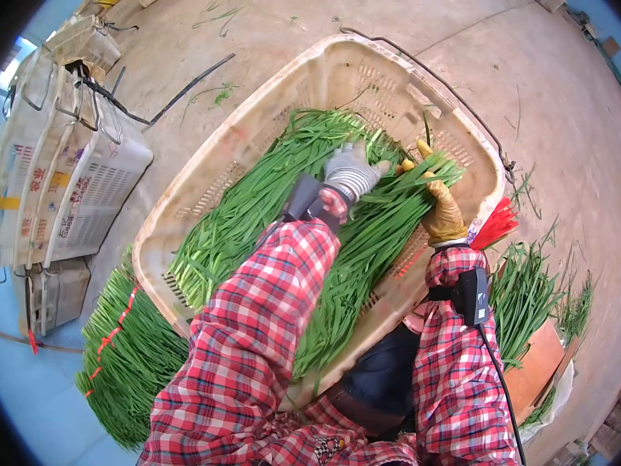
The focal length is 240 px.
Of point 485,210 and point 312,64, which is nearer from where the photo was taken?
point 485,210

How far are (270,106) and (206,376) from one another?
1.449 feet

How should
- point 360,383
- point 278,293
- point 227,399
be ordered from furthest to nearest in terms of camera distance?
point 360,383 > point 278,293 > point 227,399

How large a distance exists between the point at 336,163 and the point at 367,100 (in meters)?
0.269

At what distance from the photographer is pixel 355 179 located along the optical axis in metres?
0.367

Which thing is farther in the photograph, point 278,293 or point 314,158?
point 314,158

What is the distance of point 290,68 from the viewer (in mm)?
363

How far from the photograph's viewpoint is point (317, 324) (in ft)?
1.349

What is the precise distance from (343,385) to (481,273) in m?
0.282

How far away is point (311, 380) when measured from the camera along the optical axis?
1.251 feet

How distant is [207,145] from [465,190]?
1.812 feet

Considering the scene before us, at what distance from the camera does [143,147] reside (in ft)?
2.157

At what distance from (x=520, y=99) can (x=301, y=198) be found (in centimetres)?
118.6

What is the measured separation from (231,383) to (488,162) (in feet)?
1.718

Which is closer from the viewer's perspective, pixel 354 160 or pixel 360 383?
pixel 360 383

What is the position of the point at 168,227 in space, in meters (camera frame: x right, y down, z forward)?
(-0.299, -0.012, 0.439)

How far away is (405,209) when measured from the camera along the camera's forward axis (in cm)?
34.1

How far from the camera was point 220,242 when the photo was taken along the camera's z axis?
404 millimetres

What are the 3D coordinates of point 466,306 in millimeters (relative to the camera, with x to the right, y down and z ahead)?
(190, 90, 236)

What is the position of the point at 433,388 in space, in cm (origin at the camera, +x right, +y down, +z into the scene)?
(14.4, 18.7, 21.3)

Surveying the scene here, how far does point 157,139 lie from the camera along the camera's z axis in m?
0.742

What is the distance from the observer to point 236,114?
37.4 cm

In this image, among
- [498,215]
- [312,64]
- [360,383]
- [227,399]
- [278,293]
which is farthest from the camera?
[498,215]
